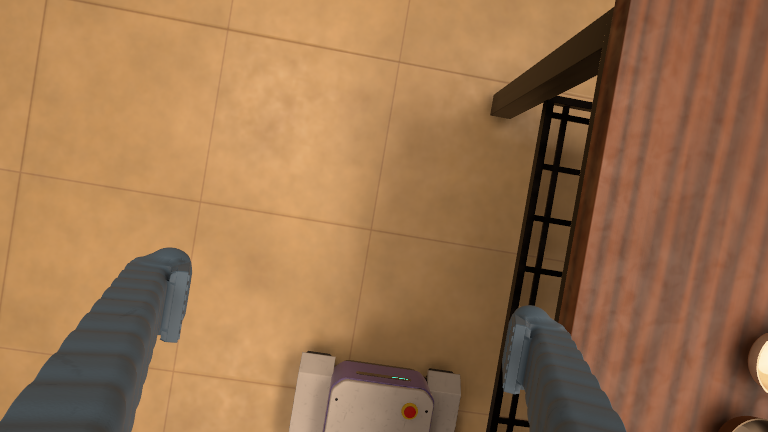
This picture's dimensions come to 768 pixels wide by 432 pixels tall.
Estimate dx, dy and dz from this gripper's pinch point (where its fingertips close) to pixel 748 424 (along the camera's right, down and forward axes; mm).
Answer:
(598, 270, 468)

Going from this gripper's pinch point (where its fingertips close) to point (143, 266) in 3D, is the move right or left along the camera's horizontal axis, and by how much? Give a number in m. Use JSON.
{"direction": "left", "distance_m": 0.106}

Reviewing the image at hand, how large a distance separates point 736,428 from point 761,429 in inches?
3.04

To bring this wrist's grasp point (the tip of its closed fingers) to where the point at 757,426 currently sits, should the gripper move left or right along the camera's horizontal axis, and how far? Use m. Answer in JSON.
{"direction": "right", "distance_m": 0.611}

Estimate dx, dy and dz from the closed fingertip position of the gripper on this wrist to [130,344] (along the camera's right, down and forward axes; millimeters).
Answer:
(-55, -22, -152)

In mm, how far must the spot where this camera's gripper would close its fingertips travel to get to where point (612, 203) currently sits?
591

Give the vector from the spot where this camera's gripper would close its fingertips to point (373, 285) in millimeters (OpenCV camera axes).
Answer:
(-14, 167, 1284)

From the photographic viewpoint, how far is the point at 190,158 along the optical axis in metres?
1.526

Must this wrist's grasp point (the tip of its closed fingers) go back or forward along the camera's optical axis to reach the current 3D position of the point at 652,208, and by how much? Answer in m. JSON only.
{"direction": "forward", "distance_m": 0.455}

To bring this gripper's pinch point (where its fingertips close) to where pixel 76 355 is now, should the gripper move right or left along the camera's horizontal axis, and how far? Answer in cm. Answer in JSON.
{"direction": "left", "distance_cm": 6.2}

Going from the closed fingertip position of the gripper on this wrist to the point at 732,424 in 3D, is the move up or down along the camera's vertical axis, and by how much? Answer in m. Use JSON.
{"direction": "down", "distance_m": 0.258}

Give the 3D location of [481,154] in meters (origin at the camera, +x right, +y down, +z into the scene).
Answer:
(0.322, -0.203, 1.591)

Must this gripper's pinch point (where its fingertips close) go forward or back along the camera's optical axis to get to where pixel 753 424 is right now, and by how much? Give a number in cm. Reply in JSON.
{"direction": "forward", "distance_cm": 46.6}

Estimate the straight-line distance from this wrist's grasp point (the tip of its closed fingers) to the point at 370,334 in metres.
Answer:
1.331

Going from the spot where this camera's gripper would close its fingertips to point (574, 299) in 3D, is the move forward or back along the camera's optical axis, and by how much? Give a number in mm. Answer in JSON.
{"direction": "forward", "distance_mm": 460}

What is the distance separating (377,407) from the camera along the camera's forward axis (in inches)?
53.28

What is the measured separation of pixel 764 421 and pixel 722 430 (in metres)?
0.063

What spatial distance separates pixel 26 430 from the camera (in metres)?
0.091

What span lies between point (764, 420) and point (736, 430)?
52 millimetres

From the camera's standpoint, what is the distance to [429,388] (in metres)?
1.477
